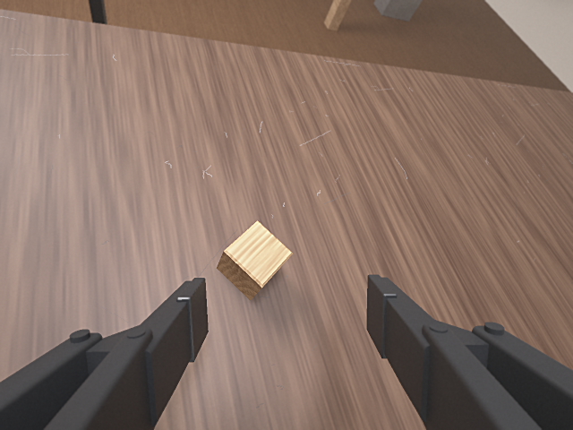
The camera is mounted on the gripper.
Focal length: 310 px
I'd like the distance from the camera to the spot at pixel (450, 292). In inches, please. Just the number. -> 9.3
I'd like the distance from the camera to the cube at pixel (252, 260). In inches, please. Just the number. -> 6.5
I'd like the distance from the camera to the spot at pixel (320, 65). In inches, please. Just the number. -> 13.2
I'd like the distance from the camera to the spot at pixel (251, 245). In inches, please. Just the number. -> 6.6
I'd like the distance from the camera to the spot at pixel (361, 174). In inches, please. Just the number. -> 10.6
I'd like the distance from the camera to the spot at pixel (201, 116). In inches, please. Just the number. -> 9.5
